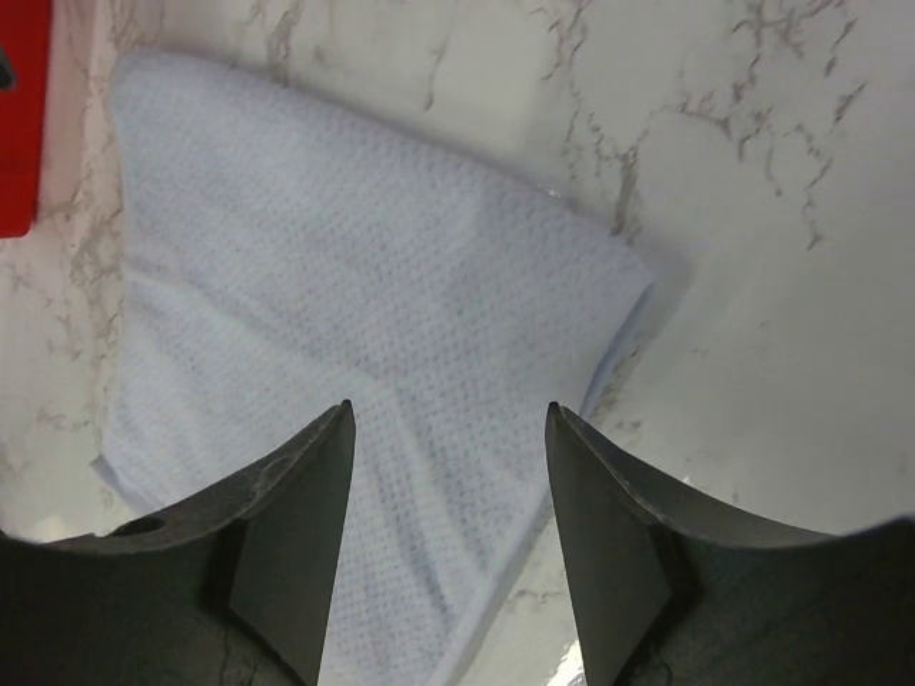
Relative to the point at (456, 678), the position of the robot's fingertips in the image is higher.
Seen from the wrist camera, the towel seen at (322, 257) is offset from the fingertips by 5.2 cm to the left.
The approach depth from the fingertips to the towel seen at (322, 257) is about 9.5 cm.
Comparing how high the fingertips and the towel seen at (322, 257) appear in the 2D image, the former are lower.
